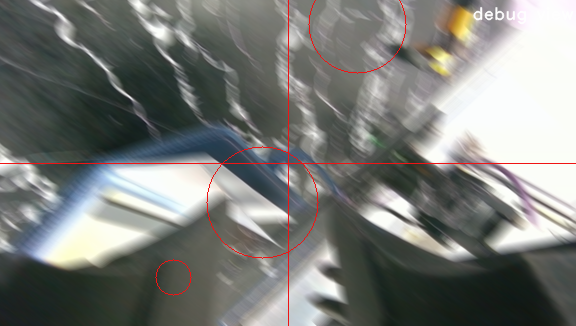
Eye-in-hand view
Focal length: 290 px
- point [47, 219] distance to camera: 14.8 cm
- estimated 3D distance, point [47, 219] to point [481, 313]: 18.2 cm
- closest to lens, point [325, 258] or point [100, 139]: point [100, 139]
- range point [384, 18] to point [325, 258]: 37.3 cm
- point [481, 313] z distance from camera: 4.0 cm
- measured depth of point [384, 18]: 23.0 cm
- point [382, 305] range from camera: 6.9 cm
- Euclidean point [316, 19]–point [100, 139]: 14.4 cm
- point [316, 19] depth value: 18.7 cm
